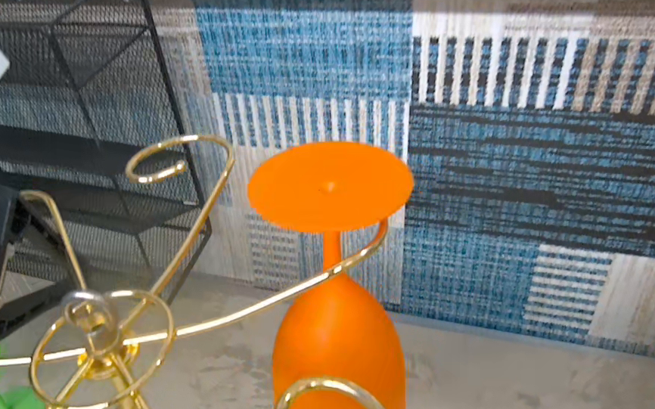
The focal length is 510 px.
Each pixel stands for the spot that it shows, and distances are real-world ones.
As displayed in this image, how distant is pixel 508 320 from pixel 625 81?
286mm

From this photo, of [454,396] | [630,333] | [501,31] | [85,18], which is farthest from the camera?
[630,333]

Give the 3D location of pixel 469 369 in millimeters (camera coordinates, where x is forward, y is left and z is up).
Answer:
(562, -151, -168)

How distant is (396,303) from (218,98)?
1.048ft

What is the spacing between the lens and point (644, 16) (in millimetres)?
417

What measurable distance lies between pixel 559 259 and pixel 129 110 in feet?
1.660

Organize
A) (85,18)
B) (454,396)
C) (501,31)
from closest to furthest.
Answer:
1. (501,31)
2. (85,18)
3. (454,396)

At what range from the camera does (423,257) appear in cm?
60.4

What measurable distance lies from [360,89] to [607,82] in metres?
0.212

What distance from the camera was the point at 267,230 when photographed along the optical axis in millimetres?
644

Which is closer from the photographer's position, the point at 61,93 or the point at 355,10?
the point at 355,10

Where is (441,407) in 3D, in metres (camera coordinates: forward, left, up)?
(0.526, -0.114, -0.195)

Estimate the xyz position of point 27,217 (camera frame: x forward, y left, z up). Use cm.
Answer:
(22.1, 13.5, -0.6)

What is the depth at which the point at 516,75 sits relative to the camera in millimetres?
468

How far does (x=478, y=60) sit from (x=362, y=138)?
0.134 meters

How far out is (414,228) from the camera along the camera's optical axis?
587mm

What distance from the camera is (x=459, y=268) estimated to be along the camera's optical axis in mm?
598

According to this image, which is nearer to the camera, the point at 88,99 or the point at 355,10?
the point at 355,10

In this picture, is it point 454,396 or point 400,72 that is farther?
point 454,396

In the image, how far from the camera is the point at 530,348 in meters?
0.580

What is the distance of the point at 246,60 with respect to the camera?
1.720ft

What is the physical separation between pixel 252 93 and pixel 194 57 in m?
0.070

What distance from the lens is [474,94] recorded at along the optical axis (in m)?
0.486
